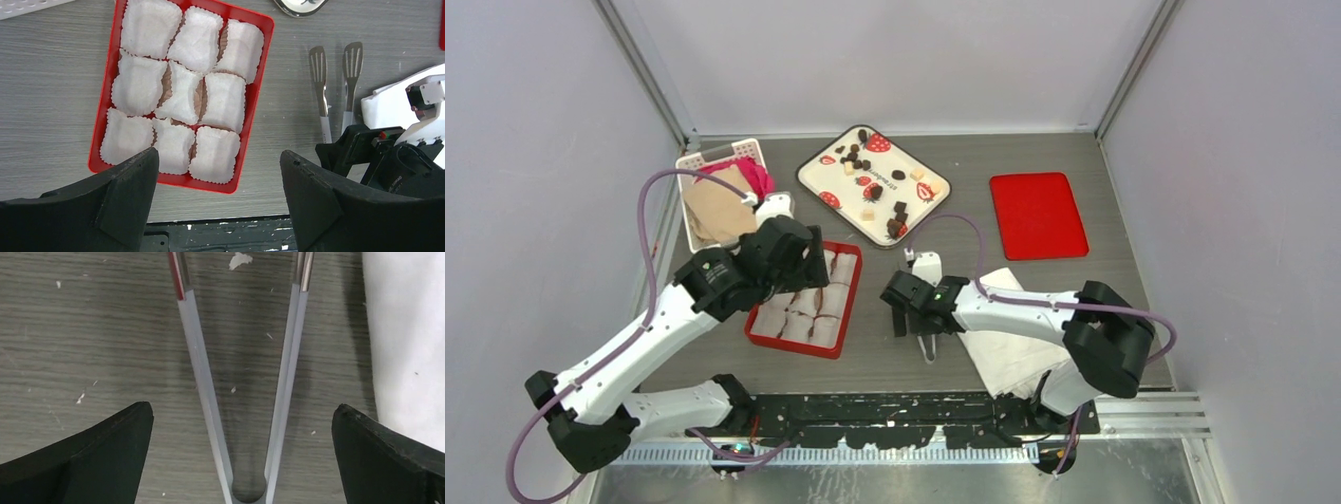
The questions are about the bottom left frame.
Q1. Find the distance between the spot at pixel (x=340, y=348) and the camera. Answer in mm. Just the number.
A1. 165

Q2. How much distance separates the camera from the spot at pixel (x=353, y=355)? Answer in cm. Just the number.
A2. 16.6

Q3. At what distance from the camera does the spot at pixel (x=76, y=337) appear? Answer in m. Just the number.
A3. 0.170

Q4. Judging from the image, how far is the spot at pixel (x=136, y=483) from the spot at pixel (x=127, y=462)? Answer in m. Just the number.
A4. 0.015

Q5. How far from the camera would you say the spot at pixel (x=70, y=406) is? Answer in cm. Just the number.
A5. 18.5

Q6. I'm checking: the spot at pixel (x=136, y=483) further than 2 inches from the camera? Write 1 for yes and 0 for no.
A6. 1

